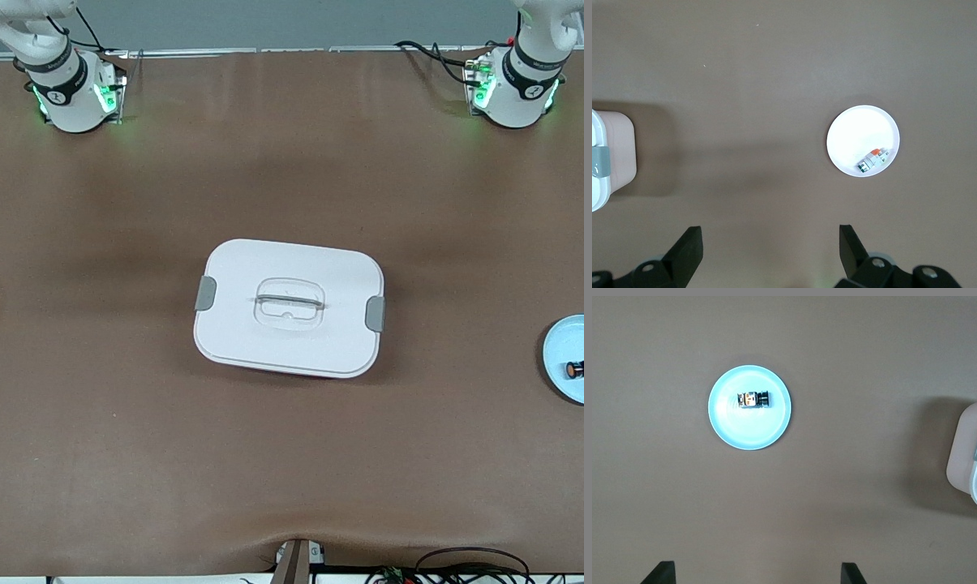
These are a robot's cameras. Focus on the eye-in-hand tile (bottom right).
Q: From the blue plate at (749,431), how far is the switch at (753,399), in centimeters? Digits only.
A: 7.5
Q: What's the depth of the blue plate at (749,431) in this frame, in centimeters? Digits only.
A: 64.5
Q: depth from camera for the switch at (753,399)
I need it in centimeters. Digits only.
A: 61.1
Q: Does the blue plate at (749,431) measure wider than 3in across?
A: yep
